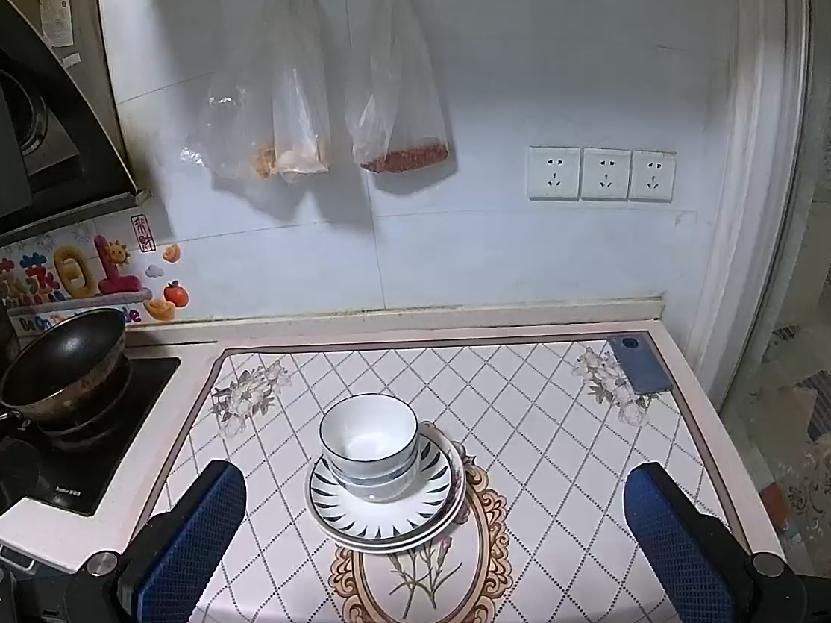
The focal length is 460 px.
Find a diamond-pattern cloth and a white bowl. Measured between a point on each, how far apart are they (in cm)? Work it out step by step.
Diamond-pattern cloth: at (587, 605), depth ≈ 44.6 cm
White bowl: at (368, 433), depth ≈ 58.2 cm
Difference across the image ≈ 32.0 cm
Depth difference = 58.2 - 44.6 = 13.6 cm
Straight-line distance = sqrt(difference across the image^2 + depth difference^2) = sqrt(32.0^2 + 13.6^2) = 34.8 cm
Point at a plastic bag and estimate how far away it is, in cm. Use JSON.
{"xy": [392, 110], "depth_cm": 62.8}
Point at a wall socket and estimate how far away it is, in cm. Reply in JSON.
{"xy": [653, 171], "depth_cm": 71.7}
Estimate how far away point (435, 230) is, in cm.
80.4
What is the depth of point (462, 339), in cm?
87.3
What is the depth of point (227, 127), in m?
0.610
